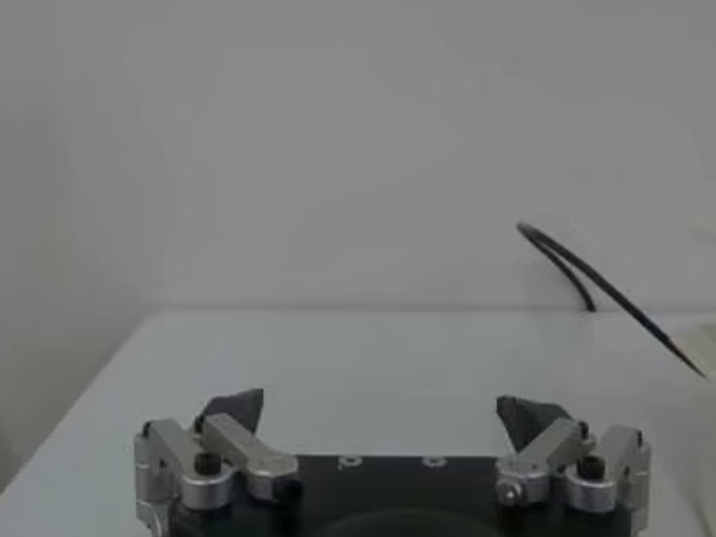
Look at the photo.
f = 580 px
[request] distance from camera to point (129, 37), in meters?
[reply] ~0.498m.
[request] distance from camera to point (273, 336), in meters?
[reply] ~0.544m.
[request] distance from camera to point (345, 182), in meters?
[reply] ~0.550m.
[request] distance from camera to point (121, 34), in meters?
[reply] ~0.498m.
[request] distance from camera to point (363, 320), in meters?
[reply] ~0.571m.
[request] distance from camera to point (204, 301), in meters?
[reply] ~0.598m.
